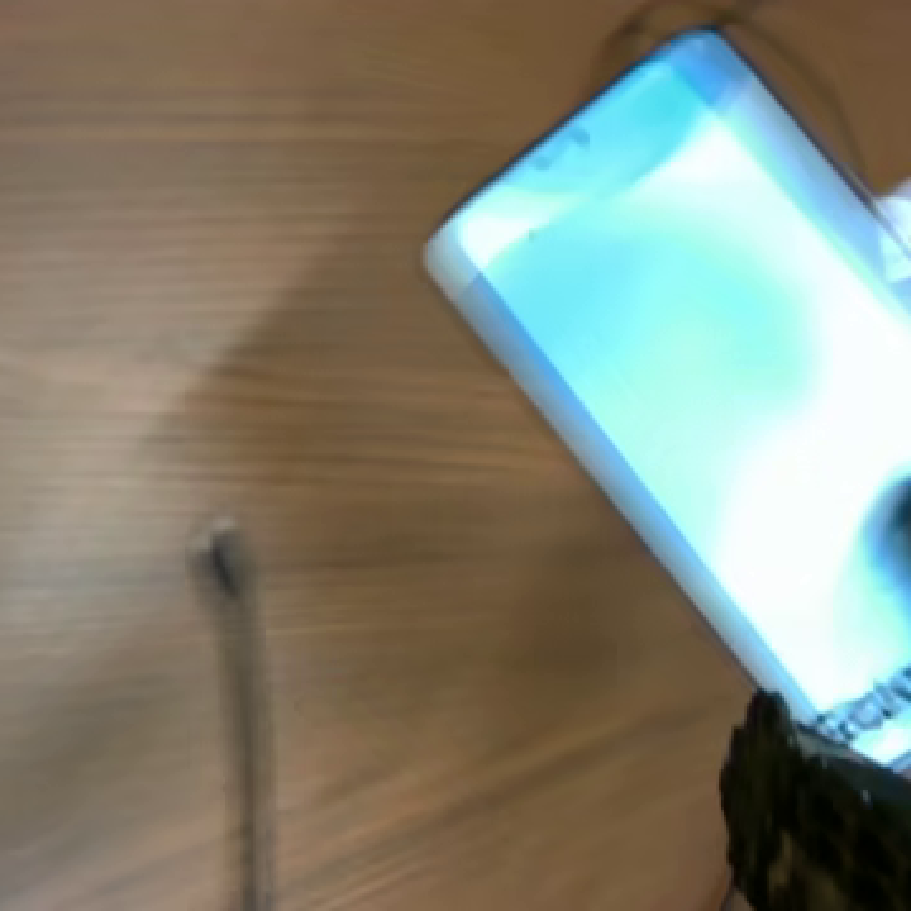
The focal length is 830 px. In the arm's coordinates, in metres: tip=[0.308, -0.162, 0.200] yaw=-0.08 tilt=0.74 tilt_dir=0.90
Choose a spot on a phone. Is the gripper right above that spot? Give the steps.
Phone: pixel (760, 375)
Going straight down, the gripper lands at: (66, 628)
Error right in the picture ~ 0.114 m
Error up in the picture ~ 0.064 m
Picture right, in the arm's axes = (cos(yaw), sin(yaw)) = (cos(-0.08), sin(-0.08)) = (0.997, -0.080)
Picture up, in the arm's axes = (-sin(yaw), cos(yaw)) = (0.080, 0.997)
Move = error right * picture right + error up * picture up = 0.114 * (0.997, -0.080) + 0.064 * (0.080, 0.997) = (0.119, 0.055) m
Target = tip + move = (0.308, -0.162) + (0.119, 0.055) = (0.427, -0.107) m
Distance to move = sqrt(0.119**2 + 0.055**2) = 0.131 m
Lined up (within 0.02 m)? 0.131 >= 0.02, so no
